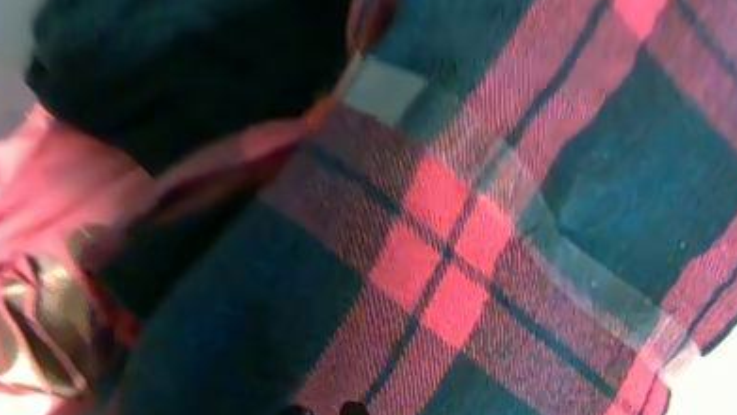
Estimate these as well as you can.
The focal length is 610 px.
- plaid cloth (x, y): x=553, y=200
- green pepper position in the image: not in the image
- distance from the spot at pixel x=515, y=387 to the spot at pixel x=238, y=149: 8 cm
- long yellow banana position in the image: not in view
